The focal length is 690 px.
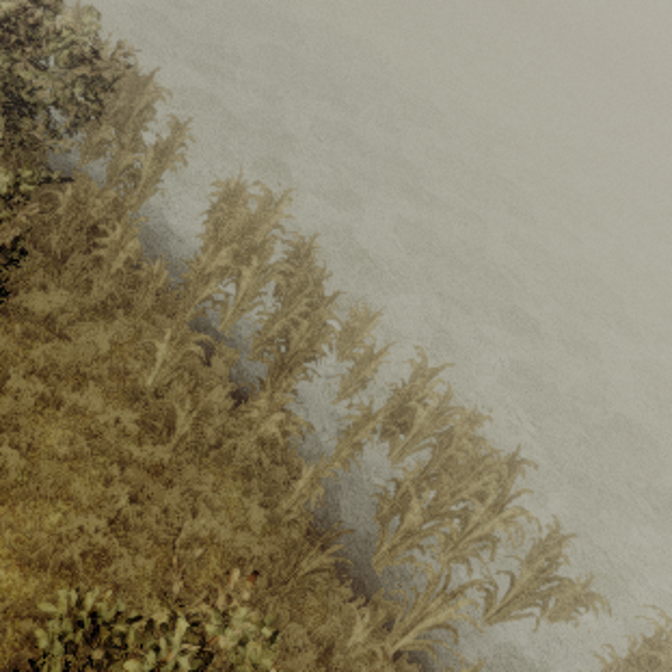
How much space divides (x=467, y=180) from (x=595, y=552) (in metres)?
13.9

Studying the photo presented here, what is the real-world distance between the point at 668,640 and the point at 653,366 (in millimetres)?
10808

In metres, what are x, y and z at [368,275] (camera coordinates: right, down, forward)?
(0.72, -1.49, 16.13)

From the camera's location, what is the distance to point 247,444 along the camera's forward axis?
989 cm

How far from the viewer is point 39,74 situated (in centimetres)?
1034

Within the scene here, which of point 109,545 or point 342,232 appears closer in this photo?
point 109,545

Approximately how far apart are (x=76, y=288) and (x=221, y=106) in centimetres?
1011

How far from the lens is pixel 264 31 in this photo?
24953 mm

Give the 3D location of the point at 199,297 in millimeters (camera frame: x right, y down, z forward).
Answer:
(-2239, -681, 11198)

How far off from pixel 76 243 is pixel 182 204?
12.3 feet

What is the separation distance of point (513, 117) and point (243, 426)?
2843 cm

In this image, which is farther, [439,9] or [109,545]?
[439,9]

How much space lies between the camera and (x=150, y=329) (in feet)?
35.1

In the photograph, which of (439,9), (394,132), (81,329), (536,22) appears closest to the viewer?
(81,329)

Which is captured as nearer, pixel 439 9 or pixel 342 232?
pixel 342 232

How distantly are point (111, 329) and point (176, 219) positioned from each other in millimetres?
4245

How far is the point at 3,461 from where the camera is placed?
7970mm

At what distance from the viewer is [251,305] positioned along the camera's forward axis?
11.9 meters

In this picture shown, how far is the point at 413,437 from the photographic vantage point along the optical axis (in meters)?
11.7

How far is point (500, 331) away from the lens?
57.2 ft

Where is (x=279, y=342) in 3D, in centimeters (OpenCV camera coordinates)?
(-99, 4, 1201)

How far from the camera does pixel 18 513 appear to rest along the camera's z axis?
8.13m

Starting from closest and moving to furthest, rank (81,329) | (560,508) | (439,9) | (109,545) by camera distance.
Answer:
1. (109,545)
2. (81,329)
3. (560,508)
4. (439,9)
